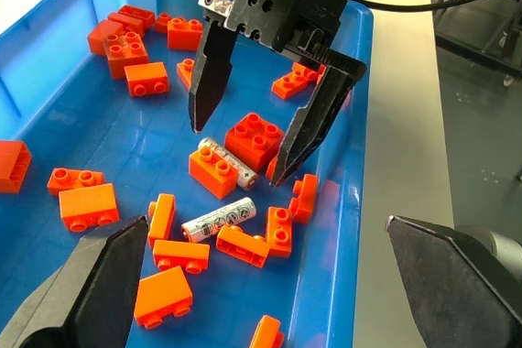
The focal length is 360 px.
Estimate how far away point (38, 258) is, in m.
0.194
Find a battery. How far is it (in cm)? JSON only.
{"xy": [206, 226], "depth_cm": 20.3}
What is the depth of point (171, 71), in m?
0.291
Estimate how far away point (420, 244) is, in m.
0.082
